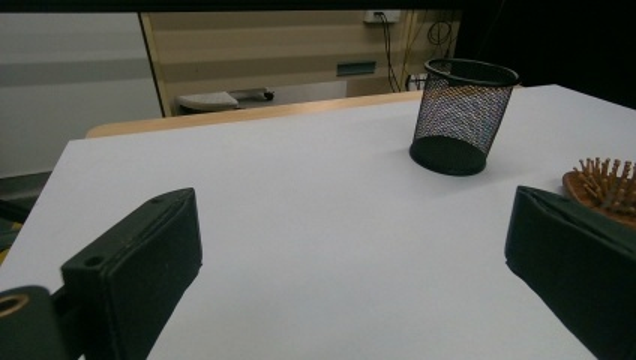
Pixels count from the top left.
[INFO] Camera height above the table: 17.5 centimetres
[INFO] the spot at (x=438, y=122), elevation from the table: 5.2 centimetres
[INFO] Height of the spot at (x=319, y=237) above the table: 0.0 centimetres
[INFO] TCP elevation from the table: 10.8 centimetres
